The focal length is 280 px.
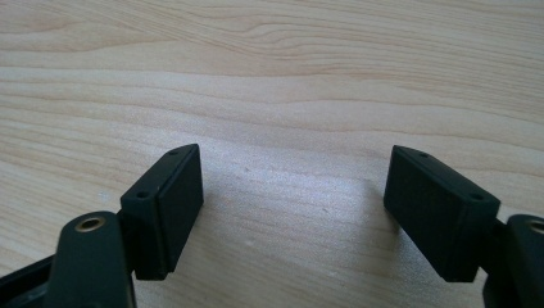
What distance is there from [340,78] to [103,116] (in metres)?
0.11

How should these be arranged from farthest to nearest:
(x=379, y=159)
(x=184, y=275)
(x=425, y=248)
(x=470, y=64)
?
(x=470, y=64) > (x=379, y=159) > (x=184, y=275) > (x=425, y=248)

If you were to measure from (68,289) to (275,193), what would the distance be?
0.233ft

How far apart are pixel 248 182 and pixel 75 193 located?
0.07 metres

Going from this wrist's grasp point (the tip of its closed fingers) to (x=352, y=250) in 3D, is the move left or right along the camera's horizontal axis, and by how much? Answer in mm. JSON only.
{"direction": "right", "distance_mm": 19}

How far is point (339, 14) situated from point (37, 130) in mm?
159

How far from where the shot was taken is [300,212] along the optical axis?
4.06 inches

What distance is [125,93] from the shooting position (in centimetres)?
12.9

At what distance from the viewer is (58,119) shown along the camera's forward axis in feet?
0.40

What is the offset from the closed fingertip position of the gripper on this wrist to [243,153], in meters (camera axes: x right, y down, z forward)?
(-0.020, -0.007, 0.002)

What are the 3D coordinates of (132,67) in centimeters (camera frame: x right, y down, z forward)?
(-6.8, -4.2, 13.6)

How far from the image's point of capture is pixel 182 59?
139 mm

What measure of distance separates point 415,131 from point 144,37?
142mm

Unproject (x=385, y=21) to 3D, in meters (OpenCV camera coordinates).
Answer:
(0.063, -0.074, 0.154)

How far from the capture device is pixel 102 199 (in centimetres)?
10.5

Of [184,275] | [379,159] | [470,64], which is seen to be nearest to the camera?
[184,275]

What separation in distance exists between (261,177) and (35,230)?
0.273 ft

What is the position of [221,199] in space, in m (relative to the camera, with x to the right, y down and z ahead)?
(-0.019, 0.017, 0.105)

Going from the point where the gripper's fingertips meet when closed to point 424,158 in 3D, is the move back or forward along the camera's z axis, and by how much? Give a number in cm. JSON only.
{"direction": "back", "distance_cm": 3.3}

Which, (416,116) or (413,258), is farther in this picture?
(416,116)

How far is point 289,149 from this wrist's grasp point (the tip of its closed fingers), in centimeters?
0.9

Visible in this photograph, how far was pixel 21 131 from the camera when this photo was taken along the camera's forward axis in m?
0.12

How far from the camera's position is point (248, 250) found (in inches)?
3.80

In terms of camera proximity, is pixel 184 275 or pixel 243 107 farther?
pixel 243 107

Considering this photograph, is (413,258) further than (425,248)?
Yes

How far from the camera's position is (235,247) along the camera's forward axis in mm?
97

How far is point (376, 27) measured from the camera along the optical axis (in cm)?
15.1
